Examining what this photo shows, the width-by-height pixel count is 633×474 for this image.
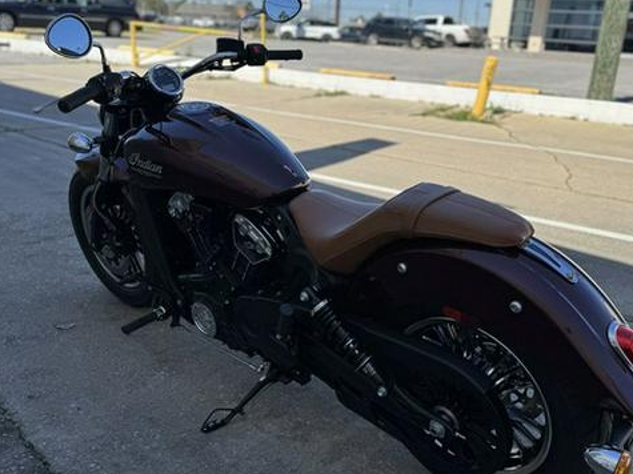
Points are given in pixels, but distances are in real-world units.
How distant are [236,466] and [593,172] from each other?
6.43m

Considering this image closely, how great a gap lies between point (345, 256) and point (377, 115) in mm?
9282

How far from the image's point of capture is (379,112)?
455 inches

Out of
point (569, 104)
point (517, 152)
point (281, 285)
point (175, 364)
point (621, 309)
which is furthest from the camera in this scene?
point (569, 104)

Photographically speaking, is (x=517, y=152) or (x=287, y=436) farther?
(x=517, y=152)

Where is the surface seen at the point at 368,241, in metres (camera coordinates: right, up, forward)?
(0.18, -0.02, 2.21)

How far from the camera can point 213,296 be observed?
8.97 feet

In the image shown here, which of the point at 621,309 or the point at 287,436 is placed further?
the point at 621,309

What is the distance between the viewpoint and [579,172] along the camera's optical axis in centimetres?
756

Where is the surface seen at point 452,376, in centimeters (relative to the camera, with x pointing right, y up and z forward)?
(44, -45, 208)

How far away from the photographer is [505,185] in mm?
6784

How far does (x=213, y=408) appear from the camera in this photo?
113 inches

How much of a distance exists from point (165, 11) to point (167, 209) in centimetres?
8056

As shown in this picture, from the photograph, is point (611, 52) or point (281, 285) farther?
point (611, 52)

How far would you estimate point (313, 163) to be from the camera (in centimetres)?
754

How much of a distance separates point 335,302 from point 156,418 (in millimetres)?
999

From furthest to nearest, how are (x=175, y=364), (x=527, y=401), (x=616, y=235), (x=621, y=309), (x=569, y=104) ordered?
(x=569, y=104), (x=616, y=235), (x=621, y=309), (x=175, y=364), (x=527, y=401)

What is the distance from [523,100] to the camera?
458 inches

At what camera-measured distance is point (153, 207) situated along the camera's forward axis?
9.55 ft

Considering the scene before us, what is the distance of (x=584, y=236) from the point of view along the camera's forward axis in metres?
5.25

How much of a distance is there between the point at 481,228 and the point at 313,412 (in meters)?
1.28

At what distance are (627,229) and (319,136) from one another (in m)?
4.73

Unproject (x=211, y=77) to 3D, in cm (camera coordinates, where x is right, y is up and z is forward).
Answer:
(-250, 379, 1563)
